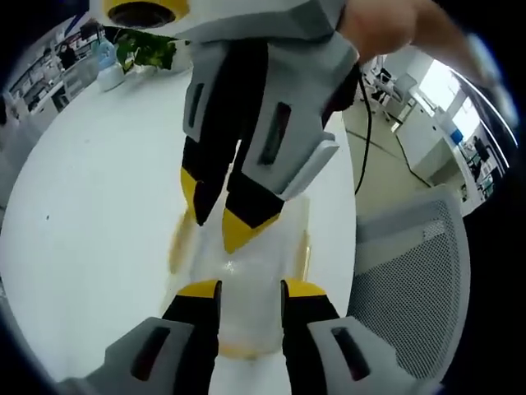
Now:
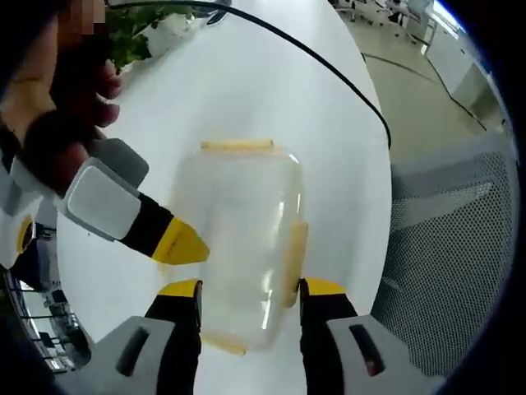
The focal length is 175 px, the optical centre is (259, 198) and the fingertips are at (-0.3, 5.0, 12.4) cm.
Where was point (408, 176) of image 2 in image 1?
[370, 223]
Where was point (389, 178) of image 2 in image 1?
[356, 225]
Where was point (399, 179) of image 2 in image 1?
[363, 227]
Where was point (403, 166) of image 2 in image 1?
[367, 217]
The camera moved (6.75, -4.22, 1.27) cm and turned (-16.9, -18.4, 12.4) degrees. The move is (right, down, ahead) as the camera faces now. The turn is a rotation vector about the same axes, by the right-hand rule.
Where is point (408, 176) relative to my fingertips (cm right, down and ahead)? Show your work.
In image 1: (370, 223)
Lens distortion: too large to triangulate
Depth ≈ 15.1 cm
Right of the camera ≈ 17.8 cm
Down from the camera ≈ -2.7 cm
From the fingertips = (right, down, depth) - fingertips = (17.8, -2.7, 15.1) - (-0.3, 5.0, 12.4) = (18.1, -7.7, 2.7) cm
Would closing now pinch that exact spot? no
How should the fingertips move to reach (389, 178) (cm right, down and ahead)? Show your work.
In image 1: (356, 225)
Lens distortion: too large to triangulate
Depth ≈ 16.8 cm
Right of the camera ≈ 15.9 cm
Down from the camera ≈ -2.4 cm
From the fingertips = (right, down, depth) - fingertips = (15.9, -2.4, 16.8) - (-0.3, 5.0, 12.4) = (16.2, -7.4, 4.4) cm
Would closing now pinch that exact spot? no
